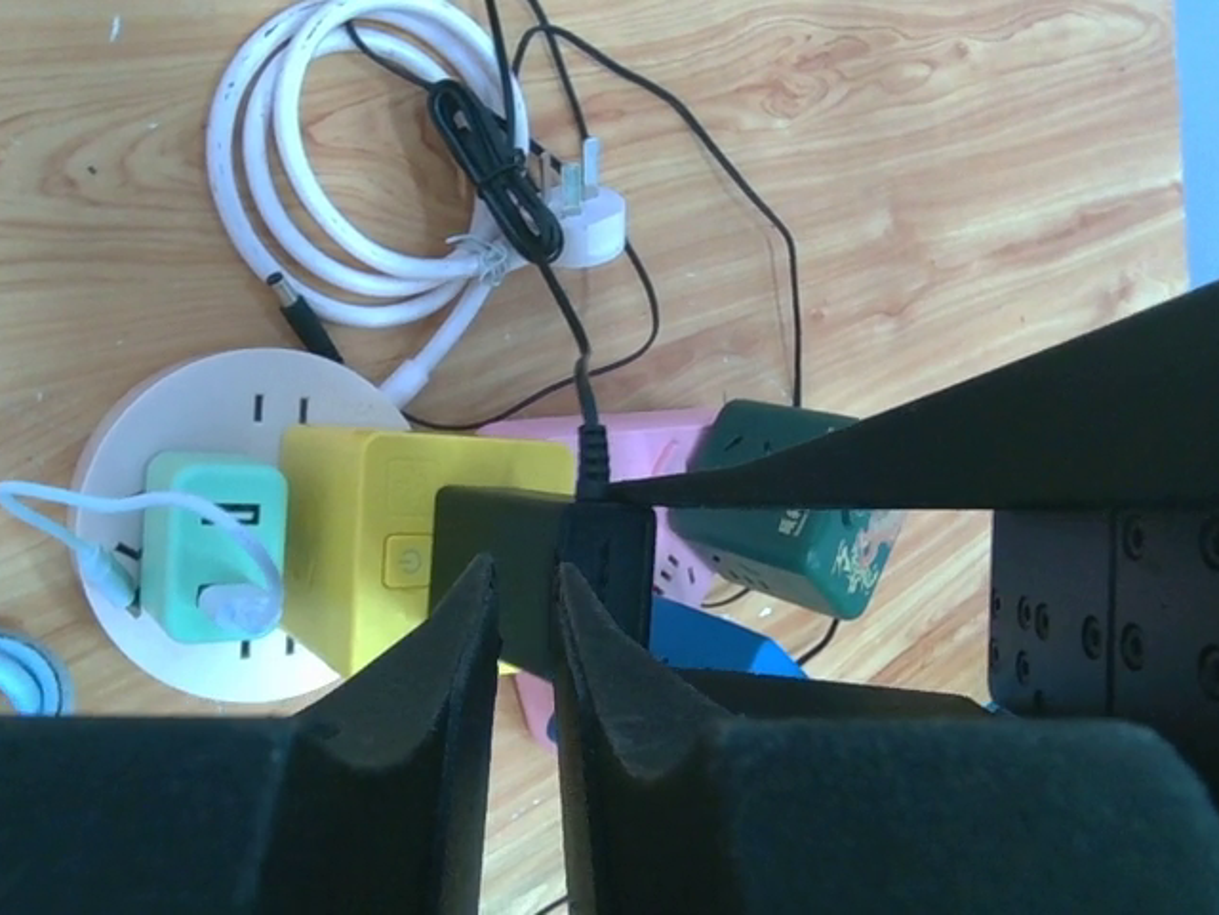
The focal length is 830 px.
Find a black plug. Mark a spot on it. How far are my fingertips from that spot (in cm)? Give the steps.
Where the fingertips would meet: at (519, 568), depth ≈ 14.9 cm
Black plug: at (539, 532), depth ≈ 15.6 cm
Ahead = object depth - fingertip depth = 15.6 - 14.9 = 0.7 cm
Right of the fingertips ≈ 0.4 cm
Down from the fingertips ≈ -0.6 cm
Straight-line distance = sqrt(ahead^2 + right^2 + down^2) = sqrt(0.7^2 + 0.4^2 + (-0.6)^2) = 1.0 cm
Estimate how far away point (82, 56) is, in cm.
22.3
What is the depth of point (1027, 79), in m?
0.470
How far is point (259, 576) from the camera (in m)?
0.183
